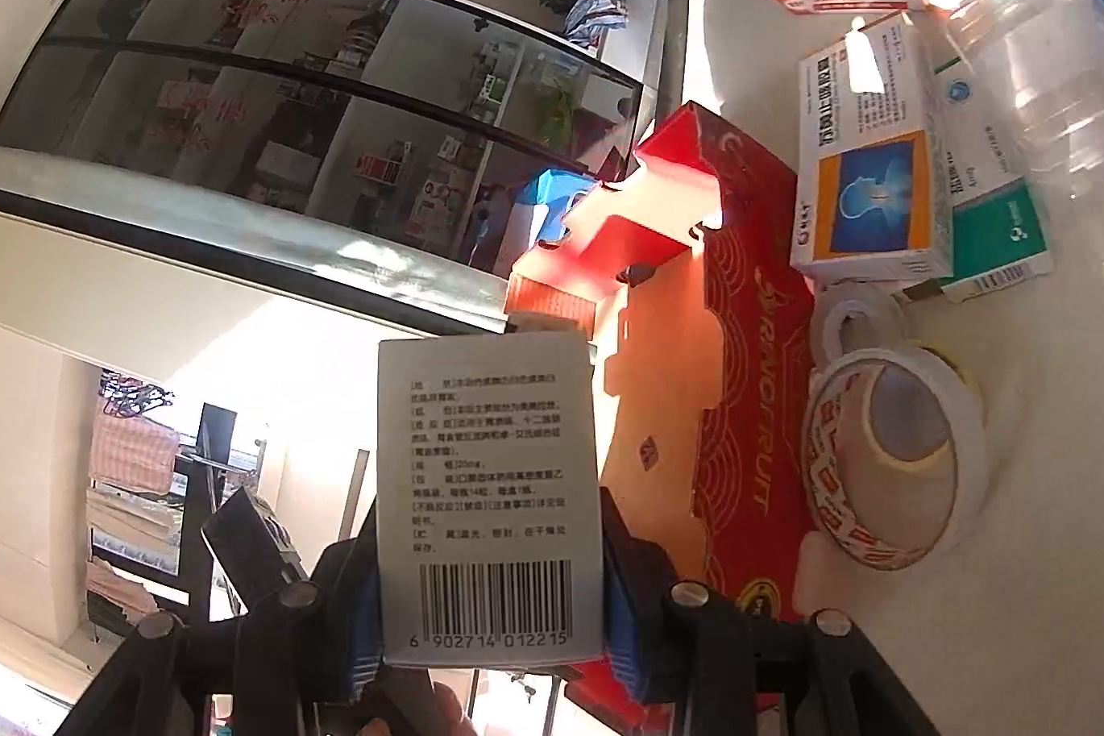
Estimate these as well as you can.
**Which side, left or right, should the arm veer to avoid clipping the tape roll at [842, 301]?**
left

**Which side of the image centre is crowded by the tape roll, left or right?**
right

